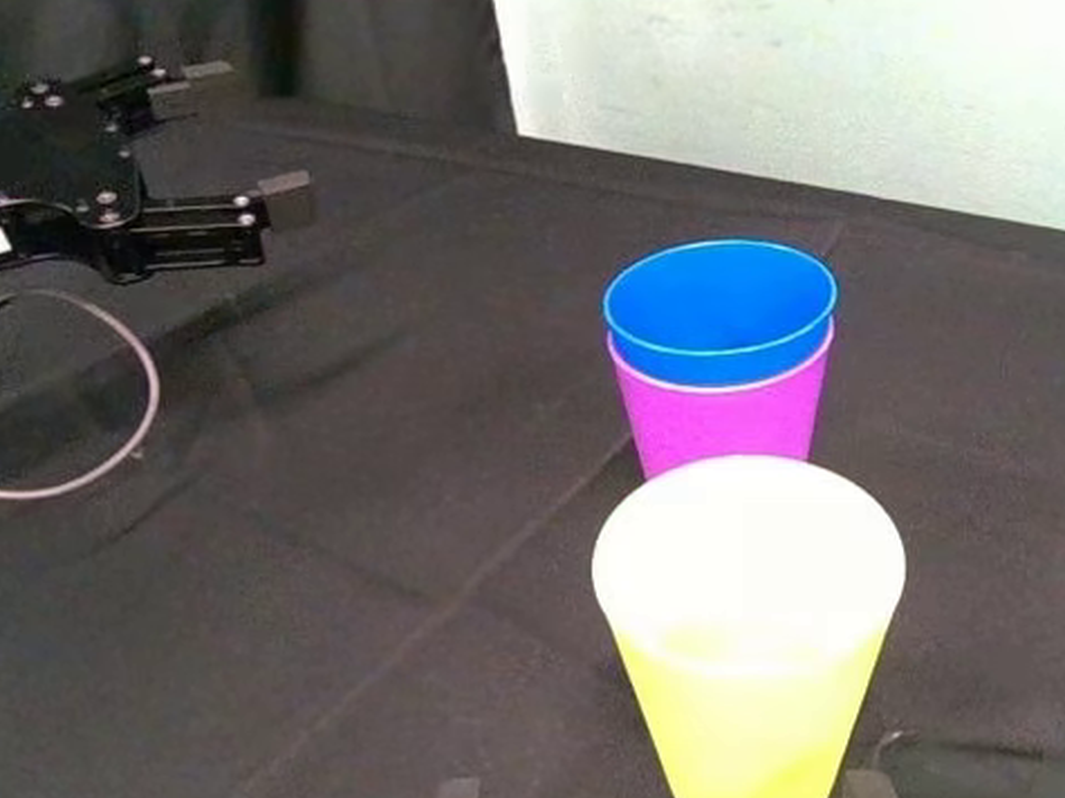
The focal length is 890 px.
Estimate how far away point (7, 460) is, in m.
0.393
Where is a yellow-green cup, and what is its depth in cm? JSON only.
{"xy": [749, 572], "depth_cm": 21.5}
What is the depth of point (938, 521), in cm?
29.9
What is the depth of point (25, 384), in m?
0.441
